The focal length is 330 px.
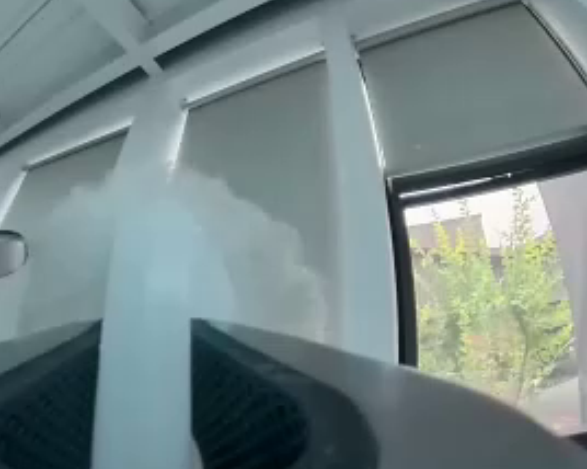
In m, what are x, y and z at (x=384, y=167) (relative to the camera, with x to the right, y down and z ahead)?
(0.293, -0.201, 1.094)

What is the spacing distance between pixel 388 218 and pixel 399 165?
33.3 centimetres

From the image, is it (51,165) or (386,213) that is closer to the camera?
(386,213)

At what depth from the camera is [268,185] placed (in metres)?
1.21

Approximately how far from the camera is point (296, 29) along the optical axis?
1.24 m

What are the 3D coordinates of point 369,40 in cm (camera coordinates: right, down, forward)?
(36.0, -76.5, 128.3)

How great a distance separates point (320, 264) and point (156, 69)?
1308mm

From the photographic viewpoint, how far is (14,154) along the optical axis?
211.5cm

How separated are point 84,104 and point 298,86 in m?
1.55

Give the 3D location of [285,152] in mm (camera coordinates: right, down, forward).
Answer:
(-20, -301, 1242)

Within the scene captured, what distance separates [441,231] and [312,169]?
449mm

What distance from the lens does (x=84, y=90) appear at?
1.58 metres

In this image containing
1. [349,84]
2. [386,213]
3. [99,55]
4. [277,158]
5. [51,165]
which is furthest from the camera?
[51,165]

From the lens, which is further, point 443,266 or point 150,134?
point 150,134

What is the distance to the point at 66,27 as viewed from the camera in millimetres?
1324

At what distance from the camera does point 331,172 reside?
3.743ft

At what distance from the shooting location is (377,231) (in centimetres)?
80.0

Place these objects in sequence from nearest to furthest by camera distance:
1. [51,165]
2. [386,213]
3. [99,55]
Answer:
1. [386,213]
2. [99,55]
3. [51,165]

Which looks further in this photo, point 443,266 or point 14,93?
point 14,93

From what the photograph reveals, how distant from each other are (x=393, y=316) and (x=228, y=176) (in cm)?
82.8

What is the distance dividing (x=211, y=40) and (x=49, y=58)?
1147mm

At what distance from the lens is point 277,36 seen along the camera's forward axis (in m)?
1.26

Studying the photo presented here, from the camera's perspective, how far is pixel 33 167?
2056mm
